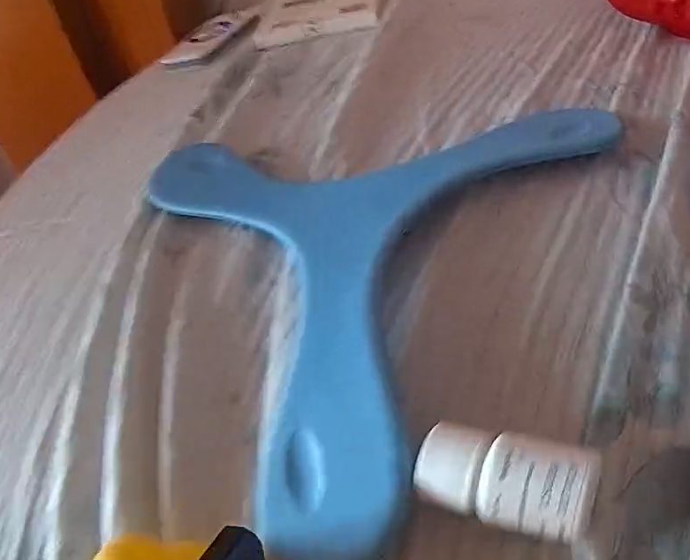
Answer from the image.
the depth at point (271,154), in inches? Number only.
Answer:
11.8
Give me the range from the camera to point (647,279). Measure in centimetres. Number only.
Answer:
18.4
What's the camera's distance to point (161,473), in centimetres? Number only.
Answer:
18.1
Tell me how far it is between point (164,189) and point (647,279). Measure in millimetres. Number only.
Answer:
241
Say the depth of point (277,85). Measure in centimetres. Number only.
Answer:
35.7
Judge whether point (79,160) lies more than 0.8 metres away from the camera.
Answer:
No.
